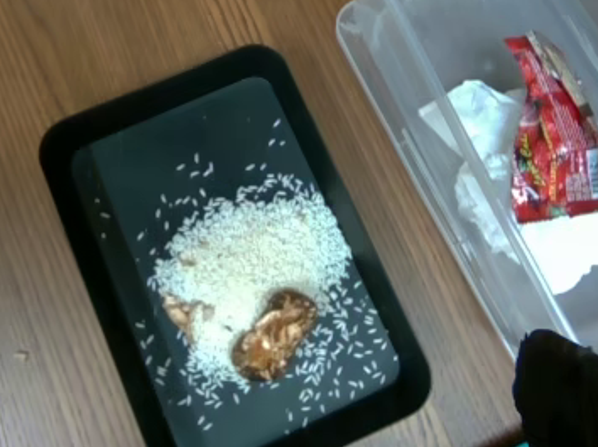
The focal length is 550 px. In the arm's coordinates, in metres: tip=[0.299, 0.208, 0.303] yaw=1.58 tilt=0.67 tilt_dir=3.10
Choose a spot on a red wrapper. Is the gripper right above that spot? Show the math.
Red wrapper: pixel (565, 183)
Going straight down, the gripper lands at: (235, 296)
Error right in the picture ≈ 0.213 m
Error up in the picture ≈ 0.076 m
Picture right, in the arm's axes = (cos(yaw), sin(yaw)) = (cos(1.58), sin(1.58)) = (-0.009, 1.000)
Picture up, in the arm's axes = (-sin(yaw), cos(yaw)) = (-1.000, -0.009)
Move = error right × picture right + error up × picture up = 0.213 × (-0.009, 1.000) + 0.076 × (-1.000, -0.009) = (-0.078, 0.212) m
Target = tip + move = (0.299, 0.208) + (-0.078, 0.212) = (0.221, 0.420) m
Length of the move = √((-0.078)² + 0.212²) = 0.226 m
Lined up (within 0.02 m)? 0.226 ≥ 0.02, so no
